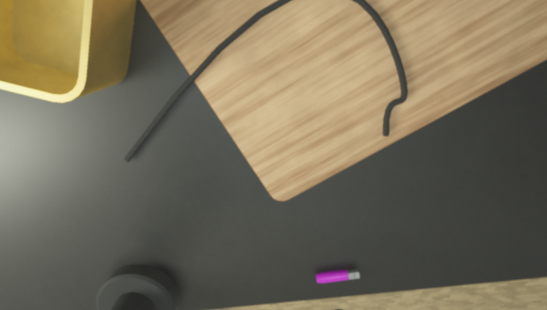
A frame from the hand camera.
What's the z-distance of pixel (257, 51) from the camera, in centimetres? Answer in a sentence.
Looking through the camera, pixel (257, 51) is about 33.5 cm away.

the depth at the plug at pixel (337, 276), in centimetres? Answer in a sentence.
Seen from the camera, the plug at pixel (337, 276) lies at a depth of 40.4 cm.

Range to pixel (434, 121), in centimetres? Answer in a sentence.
The photo places pixel (434, 121) at a depth of 35.8 cm.

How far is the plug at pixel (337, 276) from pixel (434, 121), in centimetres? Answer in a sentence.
The real-world distance between the plug at pixel (337, 276) and pixel (434, 121) is approximately 19.3 cm.

